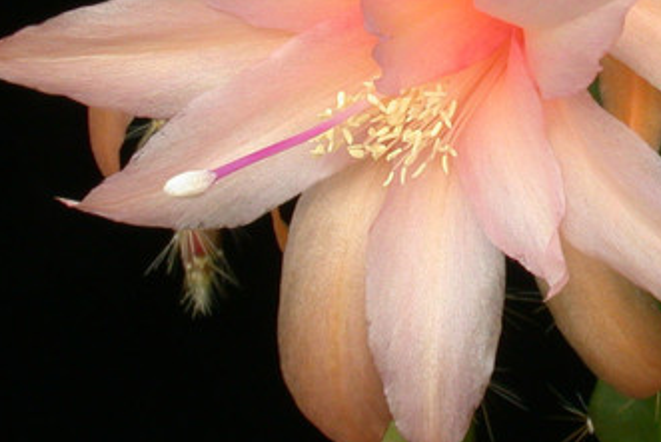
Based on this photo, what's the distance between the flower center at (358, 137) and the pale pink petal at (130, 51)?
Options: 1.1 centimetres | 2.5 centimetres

2.5 centimetres

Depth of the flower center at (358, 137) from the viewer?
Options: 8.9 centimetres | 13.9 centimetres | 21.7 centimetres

21.7 centimetres

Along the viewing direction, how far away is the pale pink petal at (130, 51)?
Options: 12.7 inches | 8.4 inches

8.4 inches

